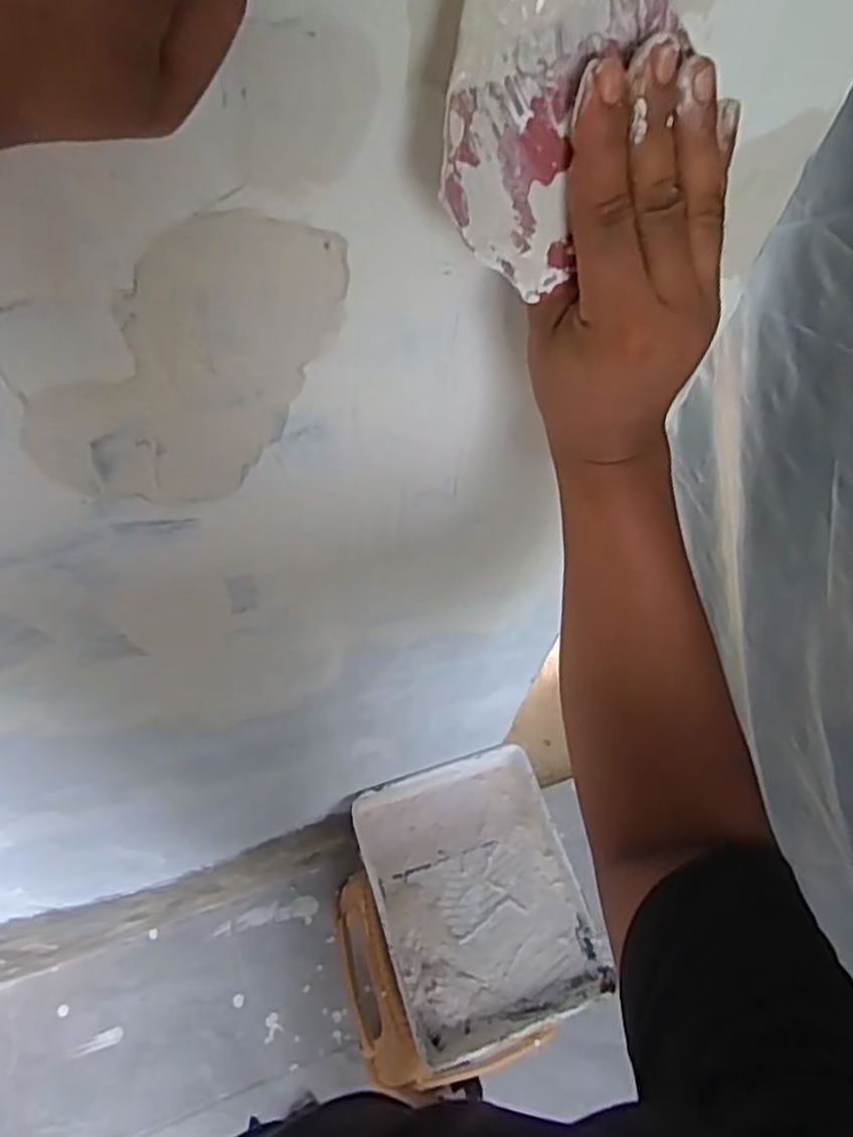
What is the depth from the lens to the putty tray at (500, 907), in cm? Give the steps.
Opposite edges: (434, 769), (525, 1035)
Physical size across the view ≈ 40.6 cm
Size in the image = √((525 − 434)² + (1035 − 769)²) = 281 px
Focal length ≈ 730 px
Distance from the camera = focal length × physical size ÷ size in the image = 730 × 40.6 ÷ 281 = 105.5 cm
